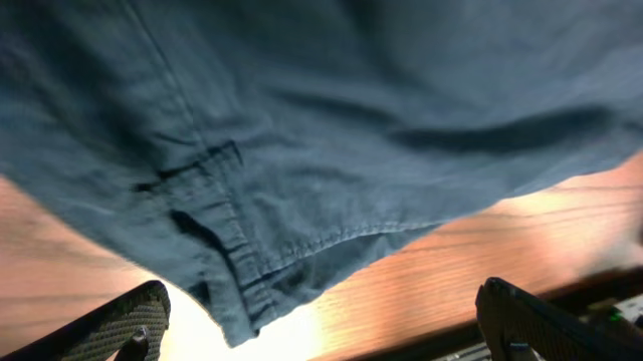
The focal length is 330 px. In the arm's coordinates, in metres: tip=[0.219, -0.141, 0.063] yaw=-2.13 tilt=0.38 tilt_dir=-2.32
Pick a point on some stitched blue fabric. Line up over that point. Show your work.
Stitched blue fabric: pixel (253, 136)
Going straight down, the gripper lands at: (266, 181)
Error right in the image ~ -0.003 m
Error up in the image ~ 0.022 m
Image right, in the arm's axes = (cos(yaw), sin(yaw)) = (cos(-2.13), sin(-2.13)) = (-0.531, -0.848)
Image up, in the arm's axes = (-sin(yaw), cos(yaw)) = (0.848, -0.531)
Move = error right * image right + error up * image up = -0.003 * (-0.531, -0.848) + 0.022 * (0.848, -0.531) = (0.020, -0.009) m
New position = tip + move = (0.219, -0.141) + (0.020, -0.009) = (0.239, -0.150) m
Length of the move = sqrt(0.020**2 + (-0.009)**2) = 0.022 m
Lined up to begin with (within 0.02 m)? 0.022 >= 0.02, so no
